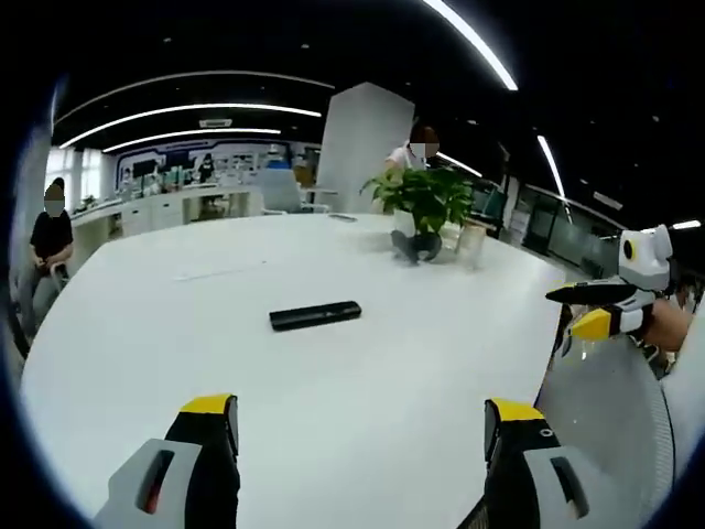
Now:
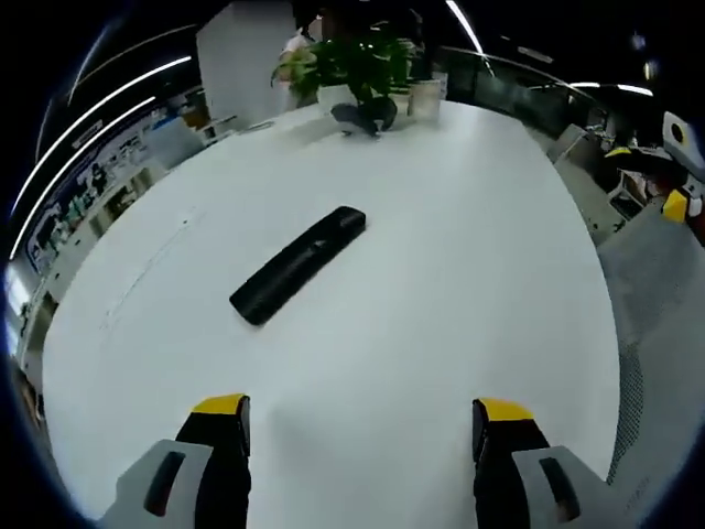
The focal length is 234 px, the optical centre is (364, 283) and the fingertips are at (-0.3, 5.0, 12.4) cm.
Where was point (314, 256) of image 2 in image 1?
[322, 317]
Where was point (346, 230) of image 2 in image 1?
[346, 315]
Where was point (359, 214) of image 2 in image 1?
[358, 309]
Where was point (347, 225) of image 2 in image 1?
[347, 312]
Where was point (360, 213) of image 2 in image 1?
[359, 309]
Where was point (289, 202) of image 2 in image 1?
[328, 284]
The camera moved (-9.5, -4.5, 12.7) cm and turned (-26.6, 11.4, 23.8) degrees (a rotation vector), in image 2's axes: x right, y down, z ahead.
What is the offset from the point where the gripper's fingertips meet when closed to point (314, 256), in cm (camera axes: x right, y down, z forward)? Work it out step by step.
Same point in image 1: (322, 317)
Lens distortion: small
Without the rotation = (322, 317) rotated by (26.6, -11.4, -23.8) degrees = (266, 233)
Disparity in x = 266 - 314 = -48 px
Pixels from centre = 266 - 364 = -98 px
Depth = (focal length · move right - pixels from centre · move ahead) / disparity = (234 · (-9.5) - (-98) · 12.7) / (-48) = (-2223 - (-1244.6)) / (-48) = -978.4 / (-48) = 20.4 cm
Right of the camera = (x - centre x) · depth / focal length = (314 - 364) · 20.4 / 234 = -4.4 cm
Down from the camera = (y - centre y) · depth / focal length = (256 - 283) · 20.4 / 234 = -2.4 cm
From the fingertips = (right, down, depth) - fingertips = (-4.4, -2.4, 20.4) - (-0.3, 5.0, 12.4) = (-4.1, -7.4, 8.0) cm
Between the fingers? no
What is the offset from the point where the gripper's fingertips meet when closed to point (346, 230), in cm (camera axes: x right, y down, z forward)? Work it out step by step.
Same point in image 1: (346, 315)
Lens distortion: small
Without the rotation = (346, 315) rotated by (26.6, -11.4, -23.8) degrees = (289, 221)
Disparity in x = 289 - 346 = -57 px
Pixels from centre = 289 - 364 = -75 px
Depth = (focal length · move right - pixels from centre · move ahead) / disparity = (234 · (-9.5) - (-75) · 12.7) / (-57) = (-2223 - (-952.5)) / (-57) = -1270.5 / (-57) = 22.3 cm
Right of the camera = (x - centre x) · depth / focal length = (346 - 364) · 22.3 / 234 = -1.7 cm
Down from the camera = (y - centre y) · depth / focal length = (230 - 283) · 22.3 / 234 = -5.1 cm
From the fingertips = (right, down, depth) - fingertips = (-1.7, -5.1, 22.3) - (-0.3, 5.0, 12.4) = (-1.4, -10.1, 9.9) cm
Between the fingers? no
